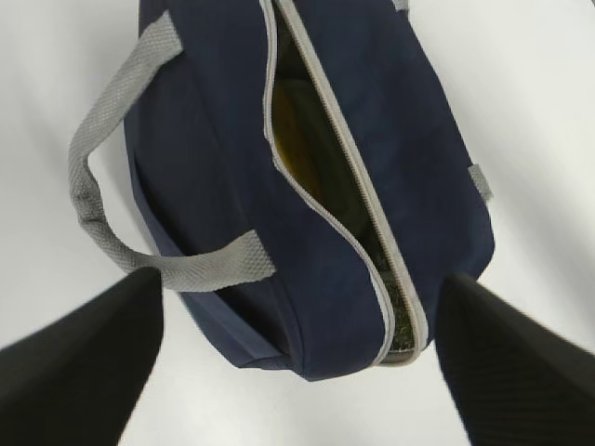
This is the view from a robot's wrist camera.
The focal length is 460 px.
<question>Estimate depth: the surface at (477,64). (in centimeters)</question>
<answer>52.8 cm</answer>
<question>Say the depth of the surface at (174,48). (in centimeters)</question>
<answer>19.8 cm</answer>
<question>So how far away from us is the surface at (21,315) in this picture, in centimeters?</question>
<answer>34.6 cm</answer>
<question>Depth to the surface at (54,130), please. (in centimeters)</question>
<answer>37.4 cm</answer>
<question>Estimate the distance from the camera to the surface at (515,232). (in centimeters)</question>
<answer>49.5 cm</answer>
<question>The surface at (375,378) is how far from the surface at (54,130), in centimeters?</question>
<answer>34.7 cm</answer>
